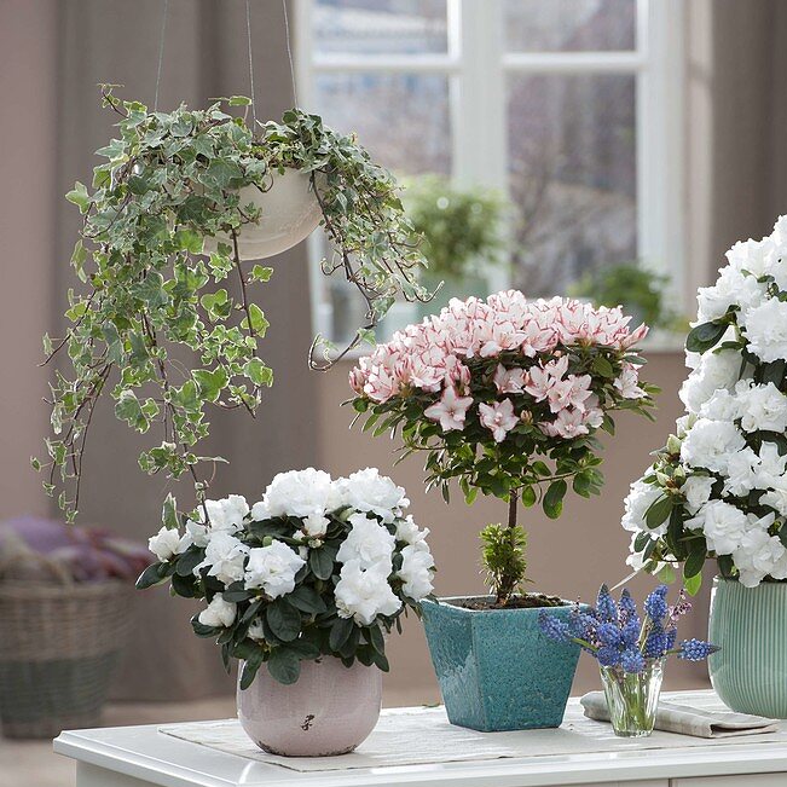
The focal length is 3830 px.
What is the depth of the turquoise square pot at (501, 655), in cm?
428.1
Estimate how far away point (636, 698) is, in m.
4.267
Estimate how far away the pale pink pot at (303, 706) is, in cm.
412.7
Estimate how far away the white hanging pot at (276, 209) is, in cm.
431.4
